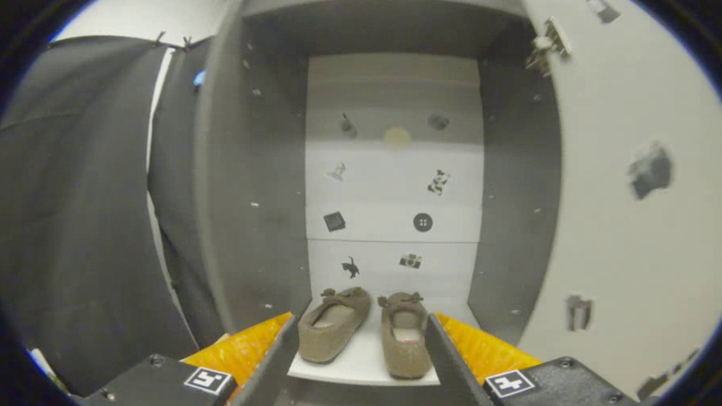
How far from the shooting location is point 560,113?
195mm

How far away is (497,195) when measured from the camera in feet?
1.297

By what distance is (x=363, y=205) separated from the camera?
19.80 inches

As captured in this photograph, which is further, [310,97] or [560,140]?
[310,97]

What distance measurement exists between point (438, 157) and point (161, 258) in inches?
40.33

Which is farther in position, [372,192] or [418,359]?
[372,192]

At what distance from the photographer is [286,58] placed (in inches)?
15.09

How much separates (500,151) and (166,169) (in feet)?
3.324

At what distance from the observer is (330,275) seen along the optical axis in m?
0.521

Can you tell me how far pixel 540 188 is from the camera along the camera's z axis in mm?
253

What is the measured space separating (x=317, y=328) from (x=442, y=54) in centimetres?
62.9

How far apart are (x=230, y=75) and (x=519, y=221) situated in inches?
16.29

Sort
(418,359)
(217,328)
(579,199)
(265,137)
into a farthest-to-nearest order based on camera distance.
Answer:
1. (217,328)
2. (265,137)
3. (418,359)
4. (579,199)

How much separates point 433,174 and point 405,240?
0.157 meters

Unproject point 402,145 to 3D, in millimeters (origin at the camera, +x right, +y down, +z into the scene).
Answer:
(78, -127, 490)

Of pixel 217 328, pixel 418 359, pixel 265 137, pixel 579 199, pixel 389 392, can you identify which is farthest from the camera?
pixel 217 328

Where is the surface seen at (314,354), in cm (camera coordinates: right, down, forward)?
(-6.6, 23.6, 29.9)

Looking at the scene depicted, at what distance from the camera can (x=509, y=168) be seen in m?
0.349

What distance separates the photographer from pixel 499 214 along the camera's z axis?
1.263ft

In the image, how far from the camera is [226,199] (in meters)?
0.249

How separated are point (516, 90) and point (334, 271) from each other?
0.499m

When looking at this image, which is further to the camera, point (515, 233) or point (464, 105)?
point (464, 105)

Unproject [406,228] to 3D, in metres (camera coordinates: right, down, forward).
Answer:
(0.087, 0.055, 0.496)
